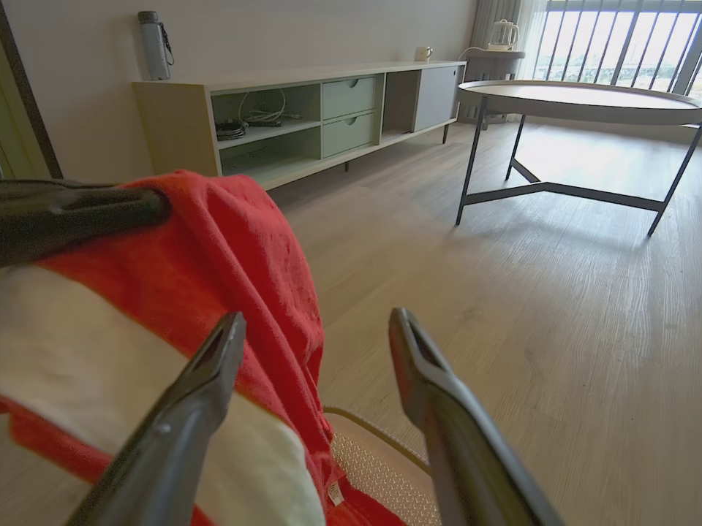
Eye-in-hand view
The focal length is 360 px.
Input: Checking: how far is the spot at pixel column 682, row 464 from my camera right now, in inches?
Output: About 25.7 in.
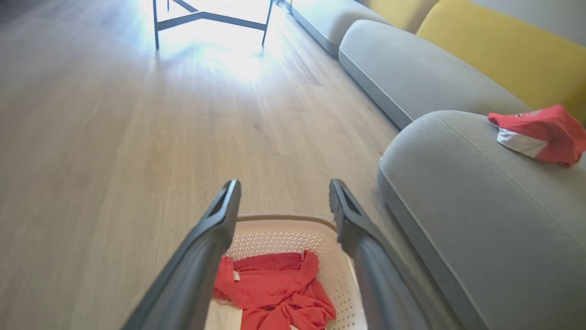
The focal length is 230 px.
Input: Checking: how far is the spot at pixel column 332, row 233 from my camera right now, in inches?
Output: About 17.9 in.
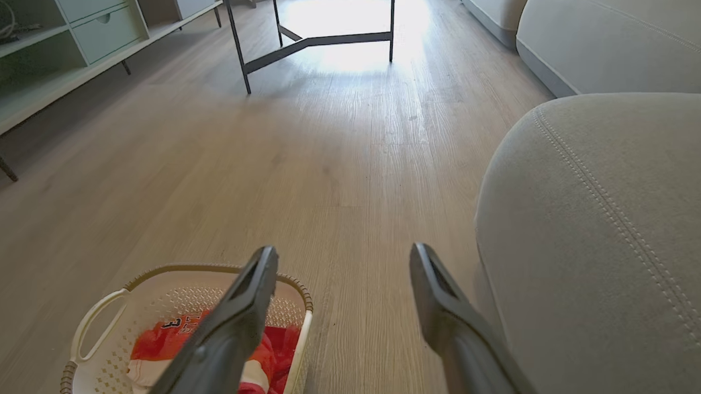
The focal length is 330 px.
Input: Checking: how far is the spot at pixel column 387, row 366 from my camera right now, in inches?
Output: About 20.9 in.
